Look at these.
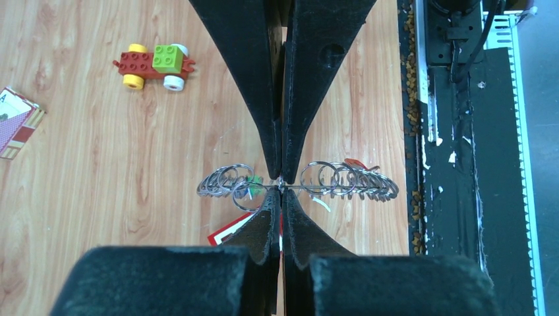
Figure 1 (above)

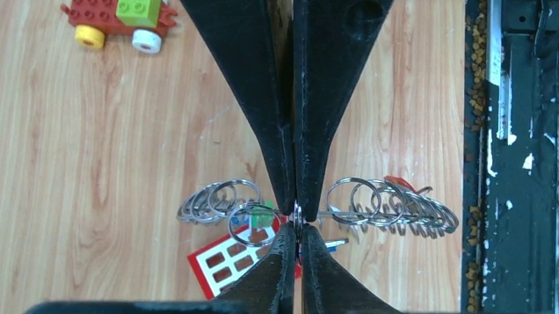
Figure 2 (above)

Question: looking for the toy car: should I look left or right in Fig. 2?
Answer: Left

